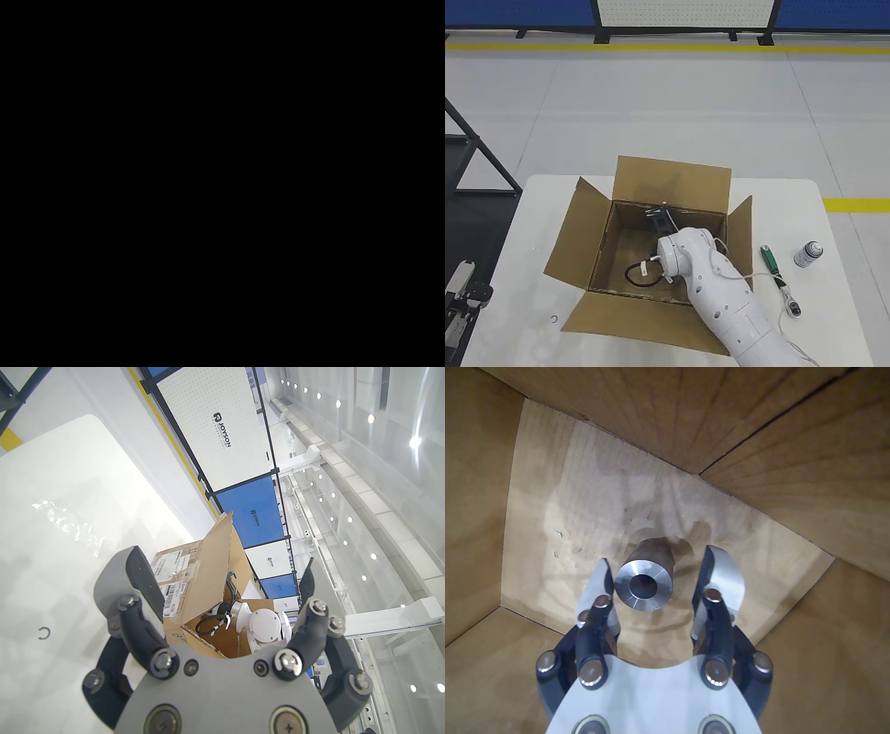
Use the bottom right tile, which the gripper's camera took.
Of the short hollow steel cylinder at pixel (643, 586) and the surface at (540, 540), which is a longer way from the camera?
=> the surface at (540, 540)
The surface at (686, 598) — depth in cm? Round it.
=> 17 cm
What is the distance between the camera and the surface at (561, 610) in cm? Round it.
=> 19 cm
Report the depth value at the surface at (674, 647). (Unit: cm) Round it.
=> 19 cm
